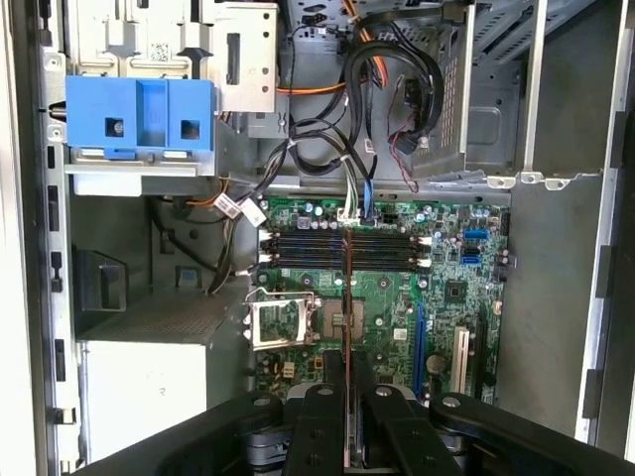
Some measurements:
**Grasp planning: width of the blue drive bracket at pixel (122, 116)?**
4.0 centimeters

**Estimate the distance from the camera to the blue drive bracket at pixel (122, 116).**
21.8 centimeters

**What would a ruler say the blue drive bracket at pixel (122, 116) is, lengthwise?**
8.3 centimeters

